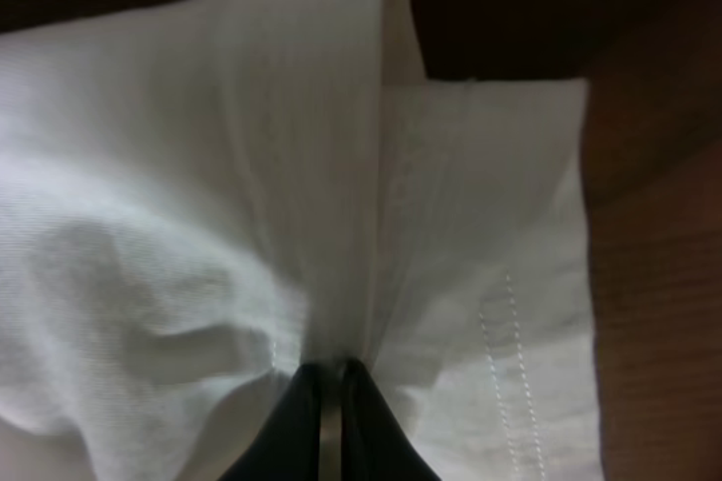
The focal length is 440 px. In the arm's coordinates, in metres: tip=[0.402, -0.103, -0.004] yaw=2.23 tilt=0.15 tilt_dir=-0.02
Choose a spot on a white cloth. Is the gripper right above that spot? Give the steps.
White cloth: pixel (158, 169)
Spot straight below the gripper: (331, 395)
Gap right in the image ≈ -0.027 m
Gap up in the image ≈ 0.053 m
Image right, in the arm's axes = (cos(yaw), sin(yaw)) = (cos(2.23), sin(2.23)) = (-0.612, 0.790)
Image up, in the arm's axes = (-sin(yaw), cos(yaw)) = (-0.790, -0.612)
Move = gap right * image right + gap up * image up = -0.027 * (-0.612, 0.790) + 0.053 * (-0.790, -0.612) = (-0.025, -0.054) m
Goal = tip + move = (0.402, -0.103) + (-0.025, -0.054) = (0.377, -0.157) m
Distance to move = sqrt((-0.025)^2 + (-0.054)^2) = 0.060 m
Lined up (within 0.02 m)? 0.060 >= 0.02, so no
